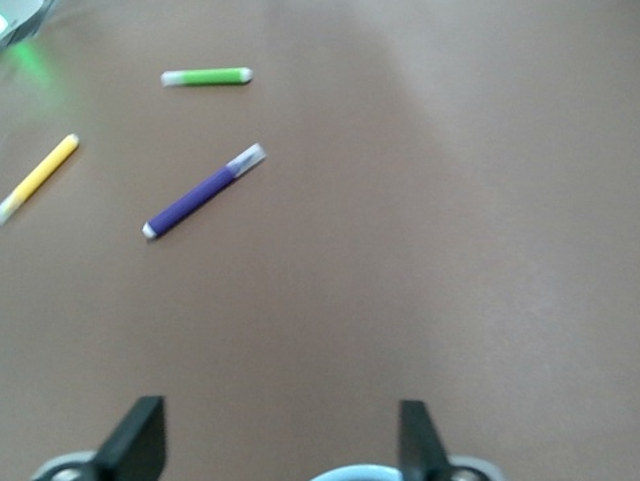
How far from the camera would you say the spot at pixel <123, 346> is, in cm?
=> Roughly 40.7 centimetres.
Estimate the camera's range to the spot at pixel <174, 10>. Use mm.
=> Roughly 798 millimetres.
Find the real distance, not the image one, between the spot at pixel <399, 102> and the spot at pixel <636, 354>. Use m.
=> Roughly 0.293 metres.
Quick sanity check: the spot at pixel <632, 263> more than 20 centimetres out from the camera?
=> Yes.
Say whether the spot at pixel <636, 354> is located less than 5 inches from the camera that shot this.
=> No.
